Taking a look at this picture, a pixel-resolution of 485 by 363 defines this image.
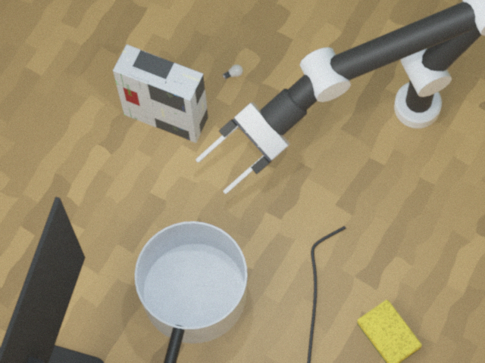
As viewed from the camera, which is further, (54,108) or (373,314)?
(54,108)

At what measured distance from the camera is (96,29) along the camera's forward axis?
278.7 centimetres

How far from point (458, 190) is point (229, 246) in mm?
457

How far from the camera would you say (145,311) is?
2.52 metres

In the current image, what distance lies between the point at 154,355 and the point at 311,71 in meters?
0.59

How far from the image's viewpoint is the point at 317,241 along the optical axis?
8.575ft

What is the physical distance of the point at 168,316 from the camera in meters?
2.57

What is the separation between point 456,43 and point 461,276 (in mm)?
443

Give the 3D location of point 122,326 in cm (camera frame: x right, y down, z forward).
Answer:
(-22.1, 26.7, 257.1)

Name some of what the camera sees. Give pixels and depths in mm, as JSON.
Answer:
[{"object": "pot", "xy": [192, 283], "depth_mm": 2592}, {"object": "sponge", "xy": [389, 333], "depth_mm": 2529}]

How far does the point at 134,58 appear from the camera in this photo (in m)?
2.54

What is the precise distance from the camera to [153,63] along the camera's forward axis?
2534 millimetres

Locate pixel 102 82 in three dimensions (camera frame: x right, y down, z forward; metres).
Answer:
(-0.275, -0.195, 2.746)

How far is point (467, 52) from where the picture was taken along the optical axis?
2752 mm

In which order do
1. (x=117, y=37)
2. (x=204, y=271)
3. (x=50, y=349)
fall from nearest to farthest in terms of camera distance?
(x=50, y=349) < (x=204, y=271) < (x=117, y=37)

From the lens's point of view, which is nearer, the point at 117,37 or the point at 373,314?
the point at 373,314

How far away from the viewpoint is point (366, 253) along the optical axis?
8.562ft

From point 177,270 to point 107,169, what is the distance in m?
0.25
